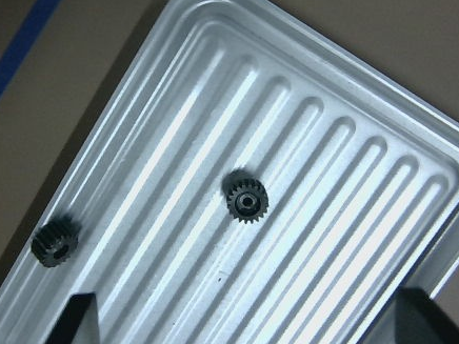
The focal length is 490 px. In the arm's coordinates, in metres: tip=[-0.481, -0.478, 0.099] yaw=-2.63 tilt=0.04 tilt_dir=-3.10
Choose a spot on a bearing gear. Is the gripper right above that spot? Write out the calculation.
Bearing gear: at (245, 196)
Spot straight below the gripper: (223, 209)
Error right in the picture ≈ 0.011 m
Error up in the picture ≈ 0.009 m
Picture right, in the arm's axes = (cos(yaw), sin(yaw)) = (cos(-2.63), sin(-2.63)) = (-0.872, -0.490)
Picture up, in the arm's axes = (-sin(yaw), cos(yaw)) = (0.490, -0.872)
Move = error right × picture right + error up × picture up = 0.011 × (-0.872, -0.490) + 0.009 × (0.490, -0.872) = (-0.005, -0.013) m
Goal = tip + move = (-0.481, -0.478) + (-0.005, -0.013) = (-0.486, -0.491) m
Distance to move = √((-0.005)² + (-0.013)²) = 0.014 m
Lined up (within 0.02 m)? 0.014 < 0.02, so yes
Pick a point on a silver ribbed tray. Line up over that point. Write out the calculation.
Silver ribbed tray: at (384, 190)
Spot straight below the gripper: (223, 209)
Error right in the picture ≈ 0.086 m
Error up in the picture ≈ 0.008 m
Picture right, in the arm's axes = (cos(yaw), sin(yaw)) = (cos(-2.63), sin(-2.63)) = (-0.872, -0.490)
Picture up, in the arm's axes = (-sin(yaw), cos(yaw)) = (0.490, -0.872)
Move = error right × picture right + error up × picture up = 0.086 × (-0.872, -0.490) + 0.008 × (0.490, -0.872) = (-0.071, -0.049) m
Goal = tip + move = (-0.481, -0.478) + (-0.071, -0.049) = (-0.552, -0.527) m
Distance to move = √((-0.071)² + (-0.049)²) = 0.086 m
Already lined up (within 0.02 m)? 0.086 ≥ 0.02, so no
